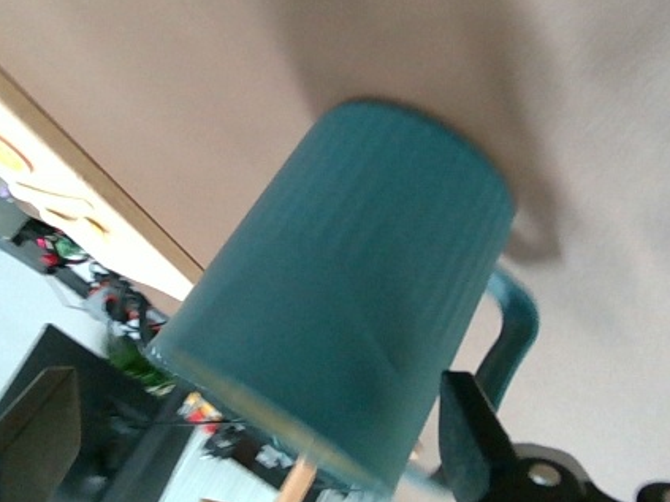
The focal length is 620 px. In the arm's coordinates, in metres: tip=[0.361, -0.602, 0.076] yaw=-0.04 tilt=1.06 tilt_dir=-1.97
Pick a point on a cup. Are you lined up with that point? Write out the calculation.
Cup: at (349, 295)
Where the gripper would land if it went straight down: (258, 406)
Error right in the image ≈ 0.008 m
Error up in the image ≈ 0.021 m
Image right, in the arm's axes = (cos(yaw), sin(yaw)) = (cos(-0.04), sin(-0.04)) = (0.999, -0.040)
Image up, in the arm's axes = (-sin(yaw), cos(yaw)) = (0.040, 0.999)
Move = error right × image right + error up × image up = 0.008 × (0.999, -0.040) + 0.021 × (0.040, 0.999) = (0.009, 0.021) m
Target = tip + move = (0.361, -0.602) + (0.009, 0.021) = (0.370, -0.581) m
Length of the move = √(0.009² + 0.021²) = 0.023 m
Lined up (within 0.02 m)? 0.023 ≥ 0.02, so no
